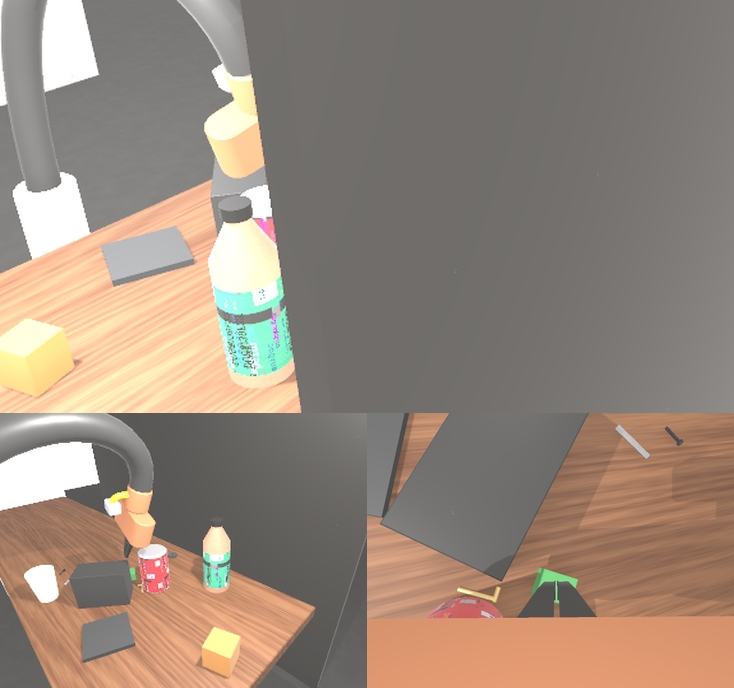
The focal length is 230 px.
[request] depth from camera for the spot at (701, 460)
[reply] 11.2 in.
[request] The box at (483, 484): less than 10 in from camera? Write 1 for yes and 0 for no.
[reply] 1
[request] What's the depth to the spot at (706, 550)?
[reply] 11.2 in.
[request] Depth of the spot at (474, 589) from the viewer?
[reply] 8.2 in.
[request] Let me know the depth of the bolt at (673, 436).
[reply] 10.6 in.
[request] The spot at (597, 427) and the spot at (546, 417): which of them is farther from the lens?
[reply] The spot at (597, 427).
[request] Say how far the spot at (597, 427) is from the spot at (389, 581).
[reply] 9.8 in.
